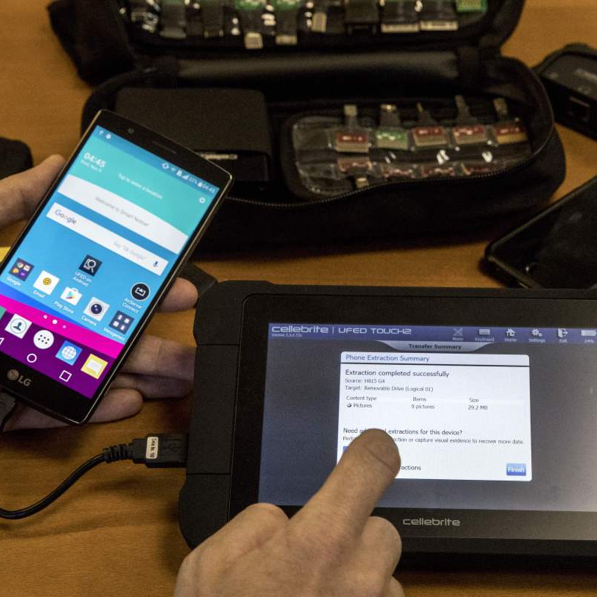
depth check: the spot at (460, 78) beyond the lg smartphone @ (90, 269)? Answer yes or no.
Yes.
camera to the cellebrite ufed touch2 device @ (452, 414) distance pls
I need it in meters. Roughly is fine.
0.61 m.
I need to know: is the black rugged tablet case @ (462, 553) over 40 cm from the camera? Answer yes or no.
Yes.
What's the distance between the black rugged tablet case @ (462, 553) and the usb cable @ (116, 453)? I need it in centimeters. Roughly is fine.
18 cm.
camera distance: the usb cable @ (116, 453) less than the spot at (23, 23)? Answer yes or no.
Yes.
